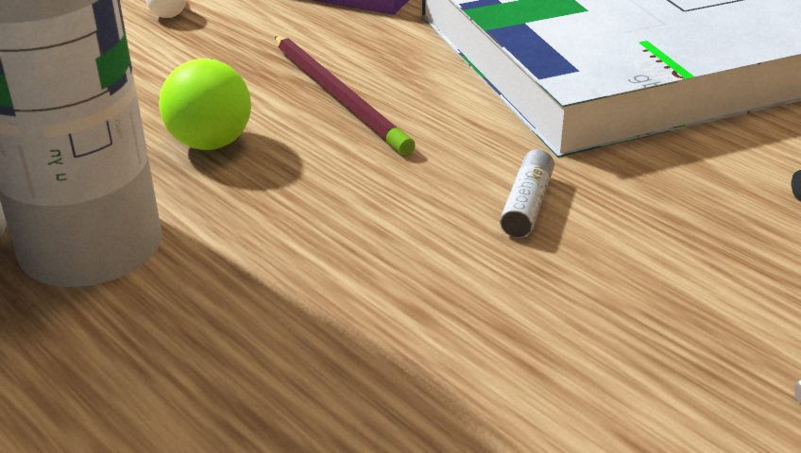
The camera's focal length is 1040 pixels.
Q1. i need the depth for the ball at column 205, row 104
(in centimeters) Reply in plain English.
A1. It's 47.0 cm away.

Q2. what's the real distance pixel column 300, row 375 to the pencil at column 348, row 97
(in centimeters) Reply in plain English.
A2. ~19.0 cm

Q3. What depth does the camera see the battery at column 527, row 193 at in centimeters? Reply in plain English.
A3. It's roughly 44.1 cm from the lens.

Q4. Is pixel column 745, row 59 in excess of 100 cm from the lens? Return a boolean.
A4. False

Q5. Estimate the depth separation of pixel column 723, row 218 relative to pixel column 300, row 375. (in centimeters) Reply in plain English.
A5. Just about 7.5 cm.

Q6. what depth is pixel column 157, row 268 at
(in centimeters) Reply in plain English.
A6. The depth is 42.5 cm.

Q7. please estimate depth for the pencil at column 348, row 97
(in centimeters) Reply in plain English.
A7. Roughly 52.3 cm.

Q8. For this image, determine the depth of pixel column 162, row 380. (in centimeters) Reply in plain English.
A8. It's 37.3 cm away.

